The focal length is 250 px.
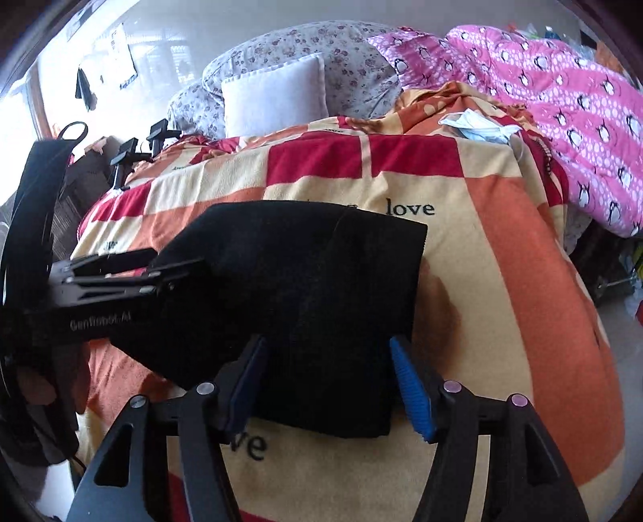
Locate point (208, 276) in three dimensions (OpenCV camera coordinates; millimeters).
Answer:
(-79, 1, 154)

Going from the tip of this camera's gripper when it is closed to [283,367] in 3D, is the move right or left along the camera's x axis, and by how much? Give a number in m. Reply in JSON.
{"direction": "left", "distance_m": 0.023}

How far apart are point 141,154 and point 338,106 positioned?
73.8 cm

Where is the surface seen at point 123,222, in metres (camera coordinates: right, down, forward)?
(-0.368, -0.098, 0.332)

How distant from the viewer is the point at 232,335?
0.137 metres

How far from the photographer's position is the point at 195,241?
0.575ft

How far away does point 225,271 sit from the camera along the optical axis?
0.155m

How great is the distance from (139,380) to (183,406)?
0.151m

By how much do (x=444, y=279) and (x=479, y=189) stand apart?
14.7 centimetres

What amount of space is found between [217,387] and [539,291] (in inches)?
8.89

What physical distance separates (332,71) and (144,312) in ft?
3.156

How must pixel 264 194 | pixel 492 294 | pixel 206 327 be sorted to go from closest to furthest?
1. pixel 206 327
2. pixel 492 294
3. pixel 264 194

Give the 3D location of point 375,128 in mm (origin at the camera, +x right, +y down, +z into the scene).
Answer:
(129, -387, 559)

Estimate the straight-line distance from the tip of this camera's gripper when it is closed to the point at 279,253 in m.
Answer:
0.063

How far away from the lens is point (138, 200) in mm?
338

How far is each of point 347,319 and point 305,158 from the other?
232 mm

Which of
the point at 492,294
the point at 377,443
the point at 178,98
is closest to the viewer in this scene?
the point at 377,443

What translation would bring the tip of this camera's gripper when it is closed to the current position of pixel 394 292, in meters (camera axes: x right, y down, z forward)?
(0.036, -0.028, 0.003)

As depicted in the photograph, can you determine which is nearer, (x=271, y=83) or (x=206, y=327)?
(x=206, y=327)

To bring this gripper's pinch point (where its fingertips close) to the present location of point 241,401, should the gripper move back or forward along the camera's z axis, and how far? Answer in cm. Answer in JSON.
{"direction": "back", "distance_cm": 5.6}

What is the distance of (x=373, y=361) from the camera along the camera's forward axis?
0.117 metres

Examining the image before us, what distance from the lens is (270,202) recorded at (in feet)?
0.590

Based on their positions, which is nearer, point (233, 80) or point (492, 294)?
point (492, 294)

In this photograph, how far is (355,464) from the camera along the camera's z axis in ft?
0.352

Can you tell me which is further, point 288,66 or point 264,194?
point 288,66

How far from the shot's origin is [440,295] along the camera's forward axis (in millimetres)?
173

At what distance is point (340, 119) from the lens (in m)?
0.583
